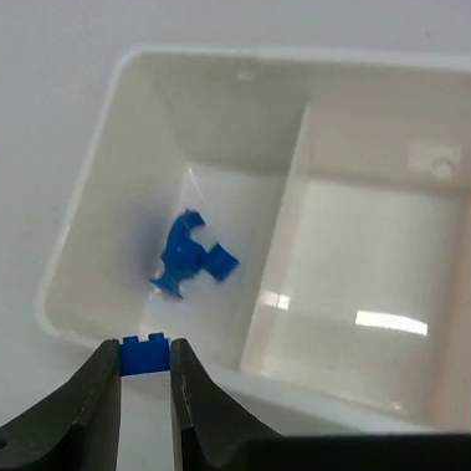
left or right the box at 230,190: right
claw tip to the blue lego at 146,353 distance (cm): 0.7
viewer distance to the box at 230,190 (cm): 29.7
